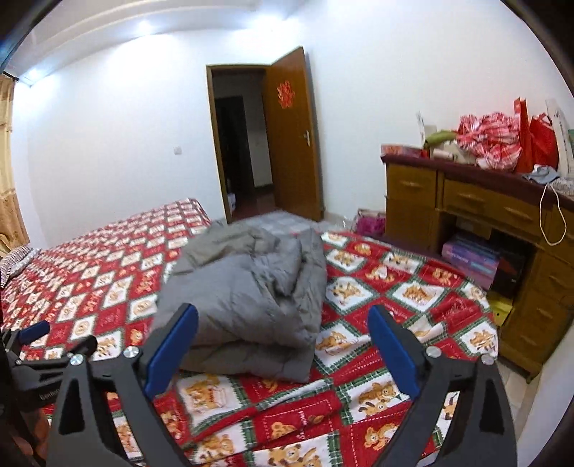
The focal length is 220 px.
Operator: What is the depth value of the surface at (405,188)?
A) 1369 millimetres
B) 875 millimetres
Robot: B) 875 millimetres
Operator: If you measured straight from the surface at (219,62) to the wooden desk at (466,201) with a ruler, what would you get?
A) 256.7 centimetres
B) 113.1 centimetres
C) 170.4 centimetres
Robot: A) 256.7 centimetres
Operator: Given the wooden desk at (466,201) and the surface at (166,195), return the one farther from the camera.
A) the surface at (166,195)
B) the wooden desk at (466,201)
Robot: A) the surface at (166,195)
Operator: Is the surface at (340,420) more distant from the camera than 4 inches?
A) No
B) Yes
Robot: B) Yes
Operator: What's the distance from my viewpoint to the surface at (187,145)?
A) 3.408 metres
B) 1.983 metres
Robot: B) 1.983 metres
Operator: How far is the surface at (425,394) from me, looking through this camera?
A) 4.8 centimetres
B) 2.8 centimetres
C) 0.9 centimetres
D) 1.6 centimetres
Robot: A) 4.8 centimetres
